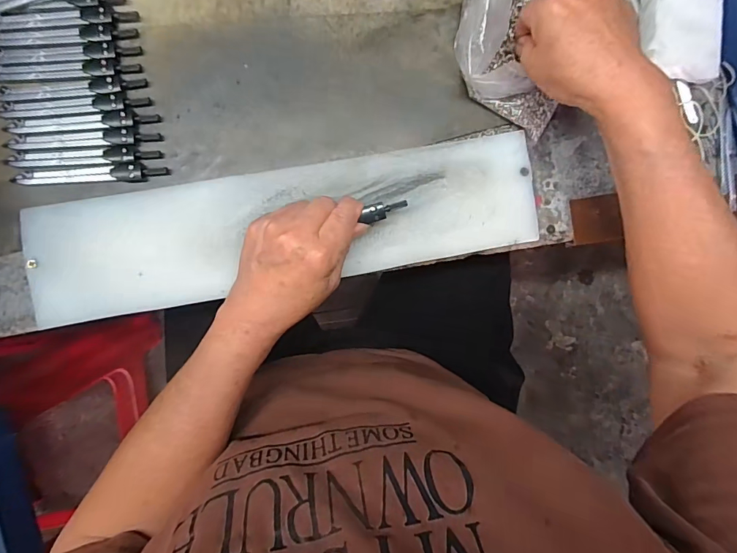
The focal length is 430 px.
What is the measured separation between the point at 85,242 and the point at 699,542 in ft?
1.354

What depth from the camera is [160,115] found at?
0.340 metres

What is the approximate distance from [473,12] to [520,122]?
0.302ft

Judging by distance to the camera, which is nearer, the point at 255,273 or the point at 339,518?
the point at 339,518

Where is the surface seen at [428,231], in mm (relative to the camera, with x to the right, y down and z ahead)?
(49, -37, 357)

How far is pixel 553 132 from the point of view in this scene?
0.376 m

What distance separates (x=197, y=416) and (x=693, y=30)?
49.1 centimetres

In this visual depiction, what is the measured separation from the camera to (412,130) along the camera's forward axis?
36.1 cm

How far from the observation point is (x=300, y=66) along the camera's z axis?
1.159 ft

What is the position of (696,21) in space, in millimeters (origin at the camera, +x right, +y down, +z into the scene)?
(268, -209, 358)

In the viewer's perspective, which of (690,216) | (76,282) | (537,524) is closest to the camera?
(537,524)

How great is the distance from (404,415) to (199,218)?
0.216 metres

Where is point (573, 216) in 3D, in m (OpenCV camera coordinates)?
(0.177, -0.052, 0.376)

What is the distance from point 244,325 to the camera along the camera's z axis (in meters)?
0.302

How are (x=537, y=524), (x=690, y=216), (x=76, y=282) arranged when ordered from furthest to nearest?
1. (x=76, y=282)
2. (x=690, y=216)
3. (x=537, y=524)

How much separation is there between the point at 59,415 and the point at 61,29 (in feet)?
2.731

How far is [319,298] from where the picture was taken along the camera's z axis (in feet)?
1.008

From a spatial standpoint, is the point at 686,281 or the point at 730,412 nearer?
the point at 730,412

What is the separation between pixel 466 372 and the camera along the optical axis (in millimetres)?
456

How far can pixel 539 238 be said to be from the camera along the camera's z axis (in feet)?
1.220

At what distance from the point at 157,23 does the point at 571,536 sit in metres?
0.439

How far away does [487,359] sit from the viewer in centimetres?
46.1

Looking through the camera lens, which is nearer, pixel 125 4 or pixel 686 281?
pixel 686 281
